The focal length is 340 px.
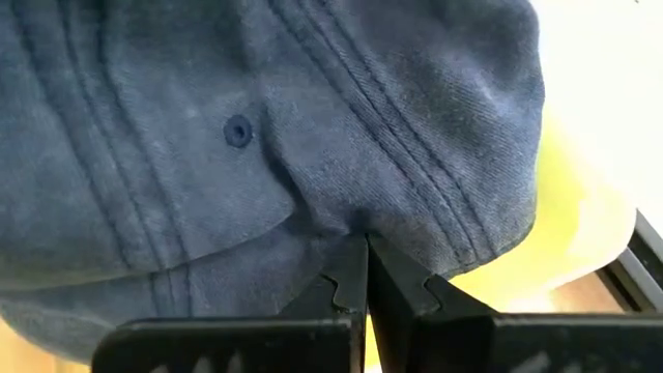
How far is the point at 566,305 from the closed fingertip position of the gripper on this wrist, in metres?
0.094

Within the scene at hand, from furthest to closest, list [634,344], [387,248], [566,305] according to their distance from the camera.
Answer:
[566,305], [387,248], [634,344]

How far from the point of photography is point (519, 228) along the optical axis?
10.6 cm

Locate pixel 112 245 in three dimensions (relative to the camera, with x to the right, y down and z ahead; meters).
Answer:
(-0.065, 0.017, 0.096)

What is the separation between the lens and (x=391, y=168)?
0.103m

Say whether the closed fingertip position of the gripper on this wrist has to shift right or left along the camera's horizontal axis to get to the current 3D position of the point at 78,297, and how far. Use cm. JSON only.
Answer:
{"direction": "left", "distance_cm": 9.4}

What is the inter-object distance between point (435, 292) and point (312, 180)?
5.0 cm

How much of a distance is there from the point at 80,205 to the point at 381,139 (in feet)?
0.298

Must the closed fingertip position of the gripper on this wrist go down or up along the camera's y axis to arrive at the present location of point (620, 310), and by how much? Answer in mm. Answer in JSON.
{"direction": "down", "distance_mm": 31}

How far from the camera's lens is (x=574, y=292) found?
13.8cm

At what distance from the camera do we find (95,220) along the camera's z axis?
0.316 feet

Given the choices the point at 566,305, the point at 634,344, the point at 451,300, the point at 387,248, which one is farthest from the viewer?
the point at 566,305

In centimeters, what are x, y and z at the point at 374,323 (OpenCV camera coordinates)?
(1.0, 3.6, 8.9)

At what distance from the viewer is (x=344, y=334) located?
3.4cm

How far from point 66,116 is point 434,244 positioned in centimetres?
11.6

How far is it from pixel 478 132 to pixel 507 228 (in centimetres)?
3.2

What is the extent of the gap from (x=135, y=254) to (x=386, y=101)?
0.087 m

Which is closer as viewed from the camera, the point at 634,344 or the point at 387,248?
the point at 634,344

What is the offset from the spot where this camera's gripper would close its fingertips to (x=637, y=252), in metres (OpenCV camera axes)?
(0.108, 0.007, 0.021)

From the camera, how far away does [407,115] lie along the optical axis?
10.3 cm

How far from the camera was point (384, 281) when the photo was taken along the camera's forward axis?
7.7cm

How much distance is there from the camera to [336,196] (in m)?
0.102

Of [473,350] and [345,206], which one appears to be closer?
[473,350]

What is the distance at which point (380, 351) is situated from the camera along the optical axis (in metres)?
0.085

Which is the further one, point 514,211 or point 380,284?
point 514,211

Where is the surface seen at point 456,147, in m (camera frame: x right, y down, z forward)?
(0.037, -0.012, 0.103)

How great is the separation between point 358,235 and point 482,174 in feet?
0.139
